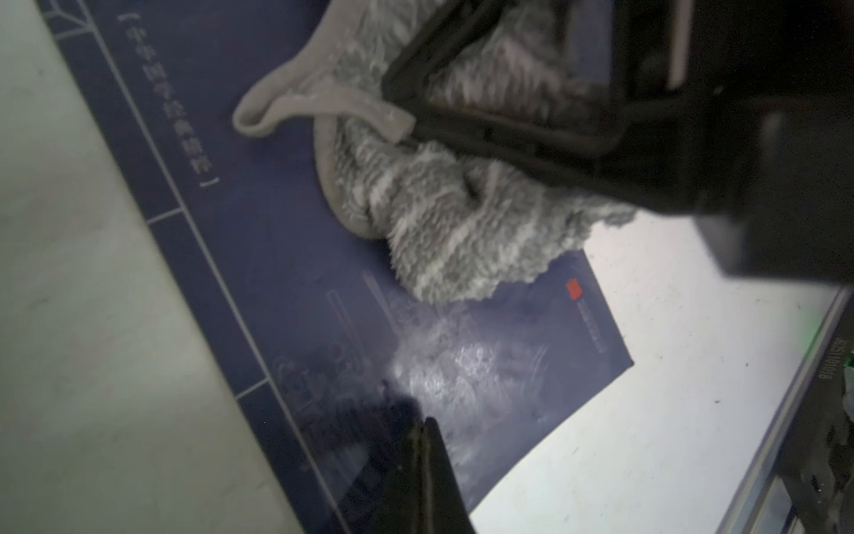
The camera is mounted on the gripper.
(1) Does the TCP fall short of the grey fluffy cloth at <476, 227> after 30 millimetres along its heading? Answer yes or no.
Solution: no
(2) Which direction and how far sideways to align the fingertips with the grey fluffy cloth at <476, 227>? Tell me briefly.
Solution: Estimate: 14 millimetres to the right.
(3) Find how much the grey fluffy cloth at <476, 227> is above or below the end effector axis, per the wrist camera. Tell me briefly.
Solution: Around 59 millimetres up, I think.
